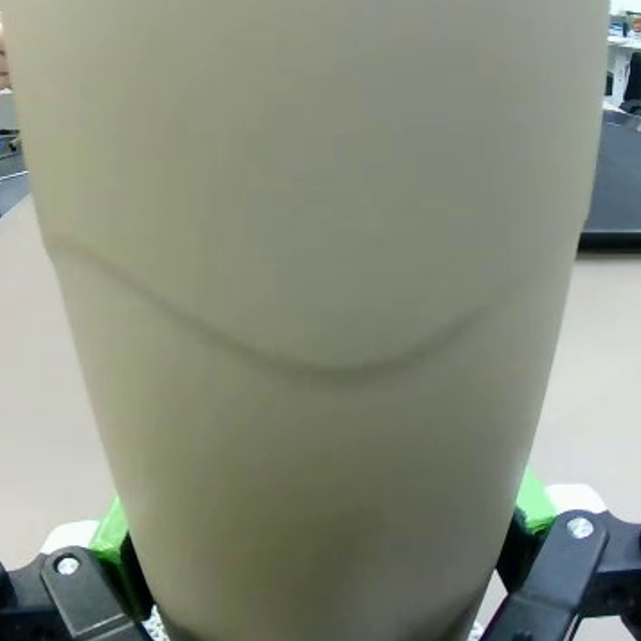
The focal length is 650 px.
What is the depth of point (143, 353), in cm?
6.8
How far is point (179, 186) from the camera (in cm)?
5.8
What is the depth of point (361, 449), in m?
0.069
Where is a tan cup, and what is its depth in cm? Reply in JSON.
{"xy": [305, 42], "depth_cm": 5.0}
